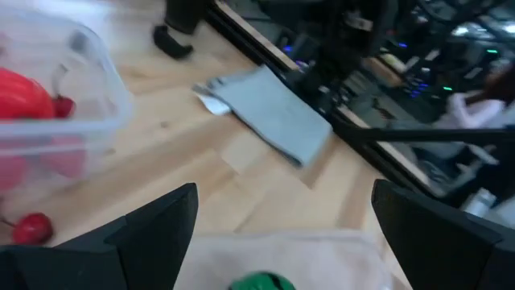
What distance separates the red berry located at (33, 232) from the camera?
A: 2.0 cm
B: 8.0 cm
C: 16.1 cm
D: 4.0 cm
C: 16.1 cm
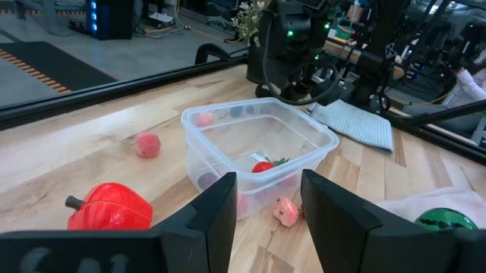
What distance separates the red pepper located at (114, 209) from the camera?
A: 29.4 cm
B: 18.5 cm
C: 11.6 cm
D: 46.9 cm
B: 18.5 cm
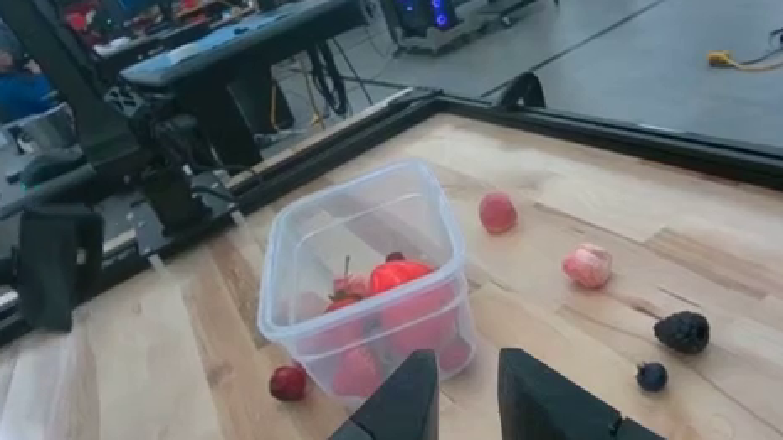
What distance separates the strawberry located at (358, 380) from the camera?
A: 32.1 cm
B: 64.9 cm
A: 32.1 cm
